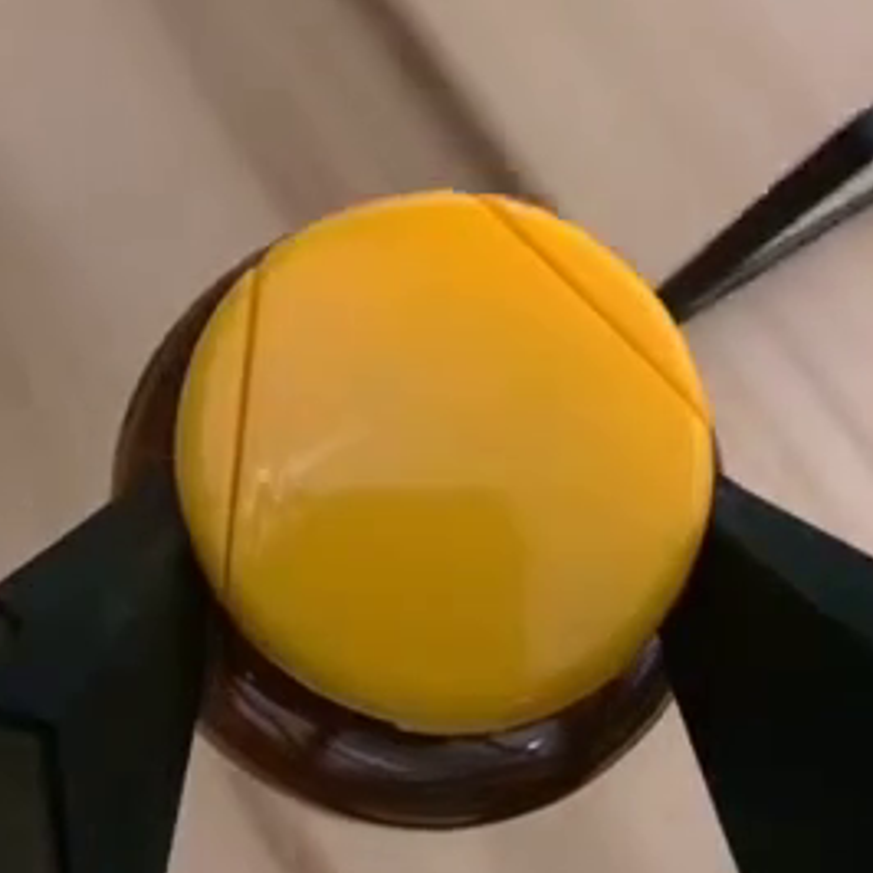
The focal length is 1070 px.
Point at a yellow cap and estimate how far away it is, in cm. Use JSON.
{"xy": [447, 431], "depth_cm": 9.2}
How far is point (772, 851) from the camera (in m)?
0.08
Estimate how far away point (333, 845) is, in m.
0.34
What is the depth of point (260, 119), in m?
0.43
